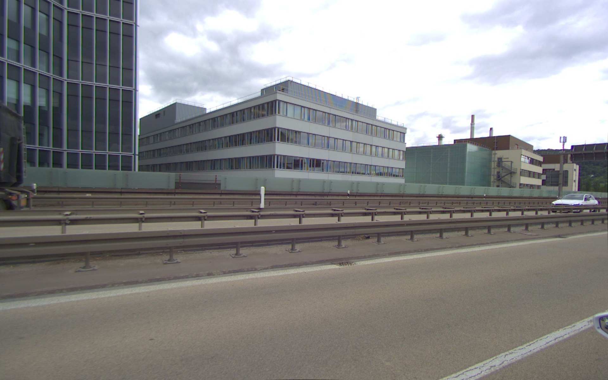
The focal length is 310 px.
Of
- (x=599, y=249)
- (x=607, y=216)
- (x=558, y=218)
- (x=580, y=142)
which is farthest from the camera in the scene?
(x=580, y=142)

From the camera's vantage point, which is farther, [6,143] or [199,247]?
[6,143]

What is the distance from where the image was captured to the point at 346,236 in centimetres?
897

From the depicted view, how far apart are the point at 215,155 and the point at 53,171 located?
45.8 m

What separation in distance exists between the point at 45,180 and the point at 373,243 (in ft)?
36.5

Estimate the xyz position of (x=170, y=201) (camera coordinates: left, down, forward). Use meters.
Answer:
(8.81, 0.60, 20.23)

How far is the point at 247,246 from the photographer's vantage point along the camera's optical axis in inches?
285

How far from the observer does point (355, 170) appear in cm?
5637

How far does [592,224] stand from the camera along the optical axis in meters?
14.3

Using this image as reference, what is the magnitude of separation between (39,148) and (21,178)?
3.70ft

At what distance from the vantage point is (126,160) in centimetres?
4219

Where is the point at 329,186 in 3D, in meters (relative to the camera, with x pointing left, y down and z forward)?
(-2.00, -0.47, 26.60)

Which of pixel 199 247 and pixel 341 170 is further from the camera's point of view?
pixel 341 170

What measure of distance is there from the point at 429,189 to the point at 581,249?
81.8ft

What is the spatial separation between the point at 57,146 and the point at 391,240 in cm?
1192

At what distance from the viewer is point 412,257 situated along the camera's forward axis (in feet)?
23.7

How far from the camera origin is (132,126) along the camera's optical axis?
4217 cm

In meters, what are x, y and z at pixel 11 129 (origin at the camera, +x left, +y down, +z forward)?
(9.46, -1.94, 9.99)

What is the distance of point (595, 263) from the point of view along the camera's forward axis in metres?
6.88

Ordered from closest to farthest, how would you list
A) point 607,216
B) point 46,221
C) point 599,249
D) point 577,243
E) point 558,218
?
point 46,221 < point 599,249 < point 577,243 < point 558,218 < point 607,216

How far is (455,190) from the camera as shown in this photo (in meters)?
35.4

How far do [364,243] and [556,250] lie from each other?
203 inches

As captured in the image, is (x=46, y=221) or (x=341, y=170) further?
(x=341, y=170)
